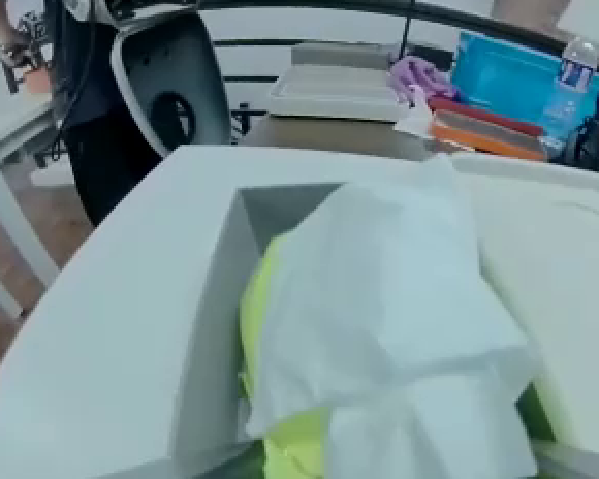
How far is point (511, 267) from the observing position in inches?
4.61

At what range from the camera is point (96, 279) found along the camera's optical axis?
0.770ft

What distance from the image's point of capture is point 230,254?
0.571ft

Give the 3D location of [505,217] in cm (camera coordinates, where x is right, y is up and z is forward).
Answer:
(10.8, 1.5, 14.5)

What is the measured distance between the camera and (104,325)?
0.659 feet

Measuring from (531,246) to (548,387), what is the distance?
7.8 centimetres

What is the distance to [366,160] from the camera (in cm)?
36.7

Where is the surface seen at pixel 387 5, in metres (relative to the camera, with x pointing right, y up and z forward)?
(0.317, 1.035, 1.206)

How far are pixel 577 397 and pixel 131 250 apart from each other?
300mm

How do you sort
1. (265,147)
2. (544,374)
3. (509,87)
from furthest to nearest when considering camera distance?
1. (509,87)
2. (265,147)
3. (544,374)

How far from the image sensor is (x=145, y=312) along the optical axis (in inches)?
8.20

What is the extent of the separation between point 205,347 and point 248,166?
0.263 meters

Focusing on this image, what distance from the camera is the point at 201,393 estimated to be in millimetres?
116

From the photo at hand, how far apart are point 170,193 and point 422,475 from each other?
0.326m

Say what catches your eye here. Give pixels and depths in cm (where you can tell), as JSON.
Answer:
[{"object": "container", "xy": [203, 310], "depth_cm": 13.4}, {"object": "tissue pack", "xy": [383, 349]}]

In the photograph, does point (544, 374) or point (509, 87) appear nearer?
point (544, 374)

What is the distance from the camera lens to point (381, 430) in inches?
2.65

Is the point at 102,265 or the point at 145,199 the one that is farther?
the point at 145,199
